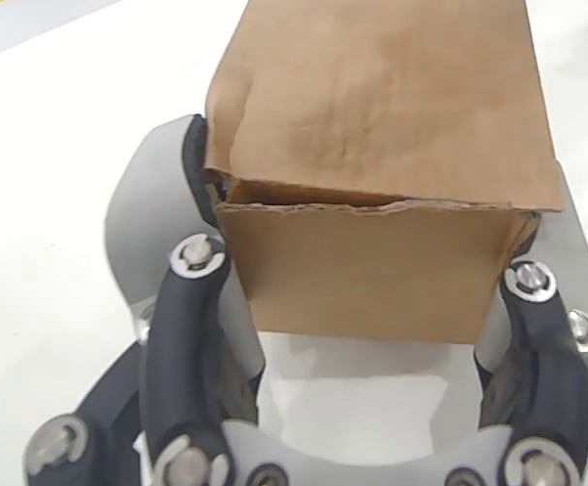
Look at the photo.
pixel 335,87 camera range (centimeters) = 10.8
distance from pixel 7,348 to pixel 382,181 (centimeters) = 16.3
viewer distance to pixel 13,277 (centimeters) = 20.7
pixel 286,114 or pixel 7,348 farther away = pixel 7,348
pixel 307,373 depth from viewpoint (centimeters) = 17.2
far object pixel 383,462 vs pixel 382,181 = pixel 383,462
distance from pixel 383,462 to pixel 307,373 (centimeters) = 3.7
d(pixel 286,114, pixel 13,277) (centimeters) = 15.6
